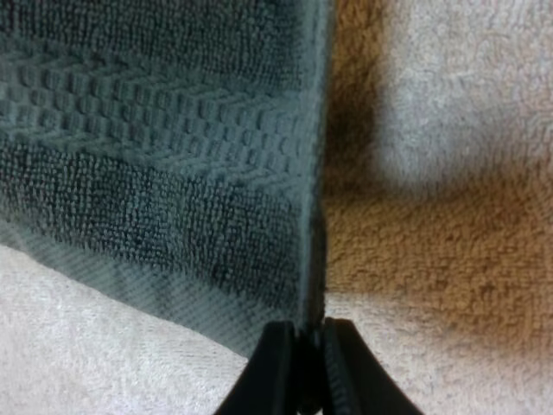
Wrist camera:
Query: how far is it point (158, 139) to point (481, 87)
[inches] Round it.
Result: ~4 inches
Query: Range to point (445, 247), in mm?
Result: ~164 millimeters
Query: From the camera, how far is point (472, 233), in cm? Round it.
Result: ~16 centimeters
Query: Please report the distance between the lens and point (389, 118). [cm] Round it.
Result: ~16 centimeters
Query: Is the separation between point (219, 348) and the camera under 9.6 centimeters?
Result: No
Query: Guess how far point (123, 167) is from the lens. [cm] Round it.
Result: ~16 centimeters
